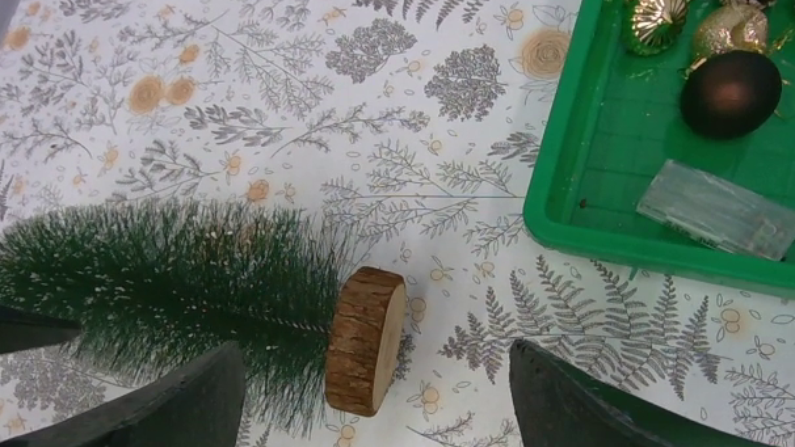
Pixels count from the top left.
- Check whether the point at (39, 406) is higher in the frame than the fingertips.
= no
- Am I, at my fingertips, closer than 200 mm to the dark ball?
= no
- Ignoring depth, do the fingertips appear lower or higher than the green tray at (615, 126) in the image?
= lower
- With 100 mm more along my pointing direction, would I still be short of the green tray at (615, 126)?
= yes
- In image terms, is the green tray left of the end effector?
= no
